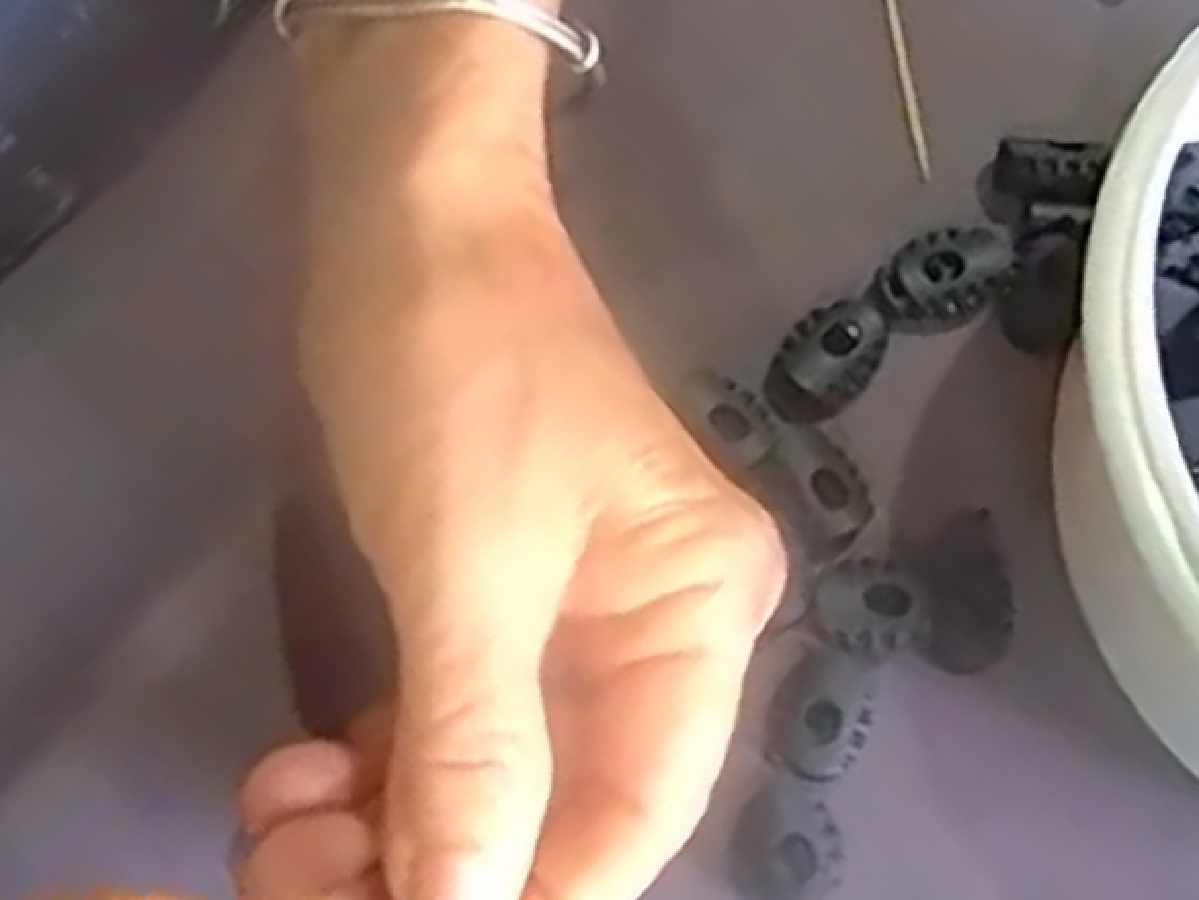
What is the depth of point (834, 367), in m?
0.280
